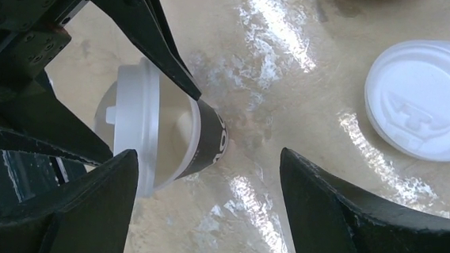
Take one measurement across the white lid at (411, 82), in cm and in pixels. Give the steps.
Actual size ≈ 8.7 cm
Opposite edges: (411, 41), (411, 155)
Size in pixels = 155 - 41 = 114 px
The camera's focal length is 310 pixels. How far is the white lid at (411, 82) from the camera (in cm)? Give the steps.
Depth = focal length · actual size / size in pixels = 310 · 8.7 / 114 = 23.7 cm
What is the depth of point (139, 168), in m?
0.160
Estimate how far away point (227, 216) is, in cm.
30.3
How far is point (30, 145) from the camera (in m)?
0.162
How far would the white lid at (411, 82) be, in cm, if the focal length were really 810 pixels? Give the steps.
Depth = focal length · actual size / size in pixels = 810 · 8.7 / 114 = 61.8 cm
